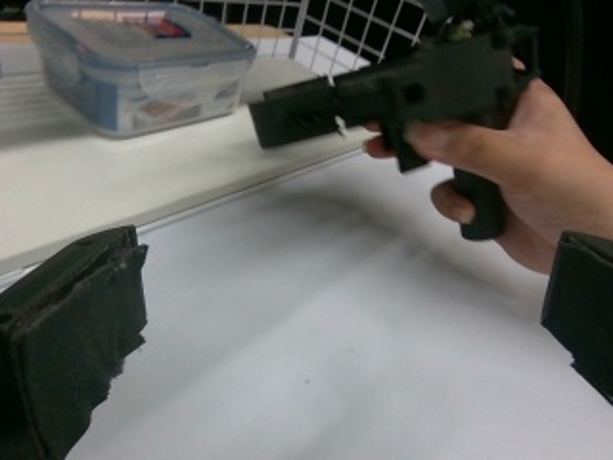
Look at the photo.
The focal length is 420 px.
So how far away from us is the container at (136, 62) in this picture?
approx. 22.5 centimetres
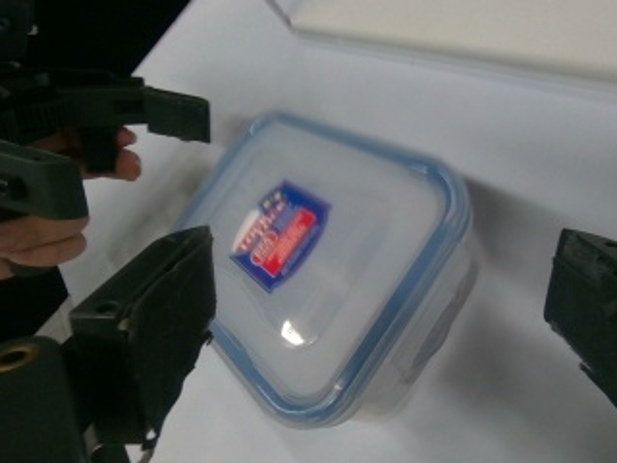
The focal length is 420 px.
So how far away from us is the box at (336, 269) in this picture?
approx. 13.2 centimetres
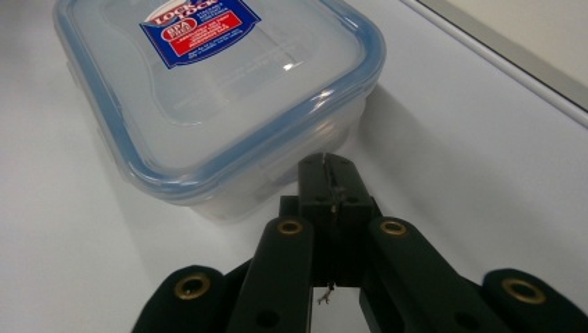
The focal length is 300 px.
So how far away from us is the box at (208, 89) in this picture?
approx. 9.5 centimetres
